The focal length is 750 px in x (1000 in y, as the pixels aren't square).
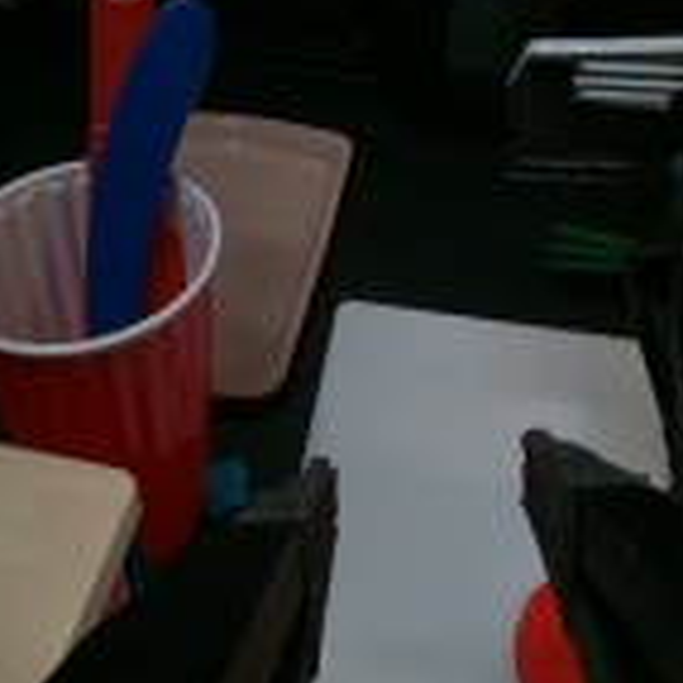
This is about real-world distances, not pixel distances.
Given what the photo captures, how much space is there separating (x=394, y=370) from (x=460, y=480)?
6.5cm

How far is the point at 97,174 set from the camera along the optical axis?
295 millimetres

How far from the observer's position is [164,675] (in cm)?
8.0

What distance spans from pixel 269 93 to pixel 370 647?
1.227 ft

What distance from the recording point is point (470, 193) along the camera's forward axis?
19.51 inches

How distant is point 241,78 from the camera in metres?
0.59

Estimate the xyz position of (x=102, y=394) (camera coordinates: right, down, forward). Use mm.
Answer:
(-79, 13, 259)

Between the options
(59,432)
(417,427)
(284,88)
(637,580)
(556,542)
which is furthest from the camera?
(284,88)

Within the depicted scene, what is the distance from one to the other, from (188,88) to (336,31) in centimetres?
35.8

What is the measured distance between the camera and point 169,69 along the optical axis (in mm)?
291

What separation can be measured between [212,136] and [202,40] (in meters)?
0.24

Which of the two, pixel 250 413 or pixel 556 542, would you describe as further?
pixel 250 413

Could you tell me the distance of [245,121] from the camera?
1.746 ft

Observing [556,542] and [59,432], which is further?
[59,432]

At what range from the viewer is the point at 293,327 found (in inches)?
15.83

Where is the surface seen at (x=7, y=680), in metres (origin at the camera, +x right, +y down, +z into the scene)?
(-0.076, 0.059, 0.178)

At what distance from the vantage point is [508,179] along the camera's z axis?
506 mm

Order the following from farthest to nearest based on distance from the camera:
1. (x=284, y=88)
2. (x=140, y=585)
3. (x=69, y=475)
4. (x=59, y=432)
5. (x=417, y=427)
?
(x=284, y=88) > (x=417, y=427) > (x=140, y=585) > (x=59, y=432) > (x=69, y=475)

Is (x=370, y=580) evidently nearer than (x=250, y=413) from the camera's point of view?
Yes

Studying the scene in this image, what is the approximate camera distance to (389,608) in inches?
12.05

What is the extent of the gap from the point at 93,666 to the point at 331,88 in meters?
0.53

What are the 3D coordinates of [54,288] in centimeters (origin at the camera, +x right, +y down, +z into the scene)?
(-11.6, -1.6, 31.5)

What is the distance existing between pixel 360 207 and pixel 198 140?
0.416ft
